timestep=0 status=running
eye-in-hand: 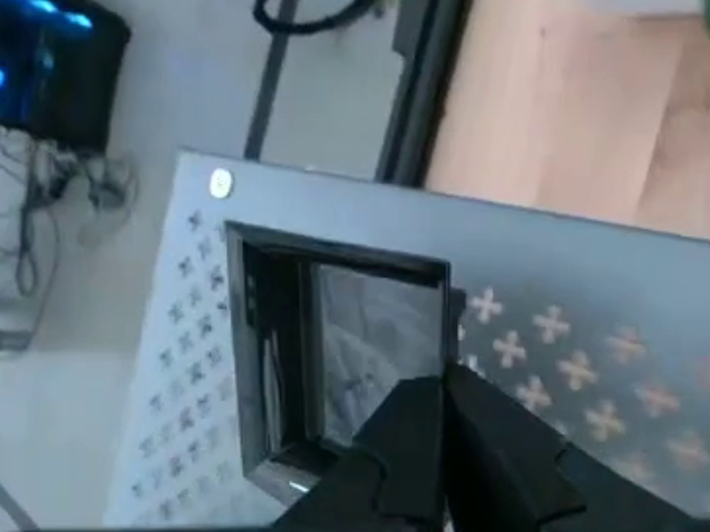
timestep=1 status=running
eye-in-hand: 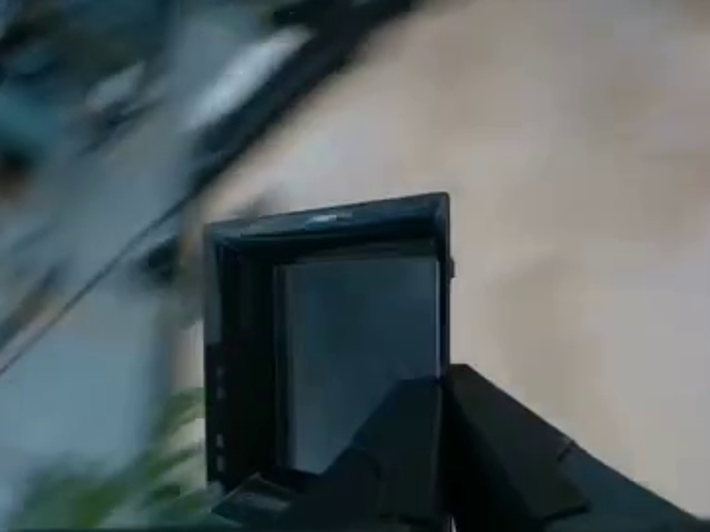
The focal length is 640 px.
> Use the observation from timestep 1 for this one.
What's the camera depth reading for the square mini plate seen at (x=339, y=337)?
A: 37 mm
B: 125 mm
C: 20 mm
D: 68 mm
B: 125 mm
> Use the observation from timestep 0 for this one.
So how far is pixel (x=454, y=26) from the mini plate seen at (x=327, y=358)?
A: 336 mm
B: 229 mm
B: 229 mm
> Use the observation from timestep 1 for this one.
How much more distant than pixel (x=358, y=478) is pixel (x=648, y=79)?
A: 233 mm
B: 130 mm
A: 233 mm
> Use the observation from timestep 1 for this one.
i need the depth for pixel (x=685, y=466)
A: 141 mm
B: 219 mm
B: 219 mm
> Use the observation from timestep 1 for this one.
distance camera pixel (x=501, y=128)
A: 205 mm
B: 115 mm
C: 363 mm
C: 363 mm
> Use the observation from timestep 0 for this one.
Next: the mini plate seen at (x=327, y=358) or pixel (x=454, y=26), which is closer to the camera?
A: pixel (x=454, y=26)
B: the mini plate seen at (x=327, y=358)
B: the mini plate seen at (x=327, y=358)
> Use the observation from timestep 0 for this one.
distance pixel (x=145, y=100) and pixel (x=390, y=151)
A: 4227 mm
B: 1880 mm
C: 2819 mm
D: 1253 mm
B: 1880 mm
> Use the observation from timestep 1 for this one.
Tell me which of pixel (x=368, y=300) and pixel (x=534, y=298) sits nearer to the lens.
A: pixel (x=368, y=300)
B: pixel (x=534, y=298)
A: pixel (x=368, y=300)
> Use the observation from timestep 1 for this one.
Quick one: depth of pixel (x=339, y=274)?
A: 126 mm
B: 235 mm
A: 126 mm
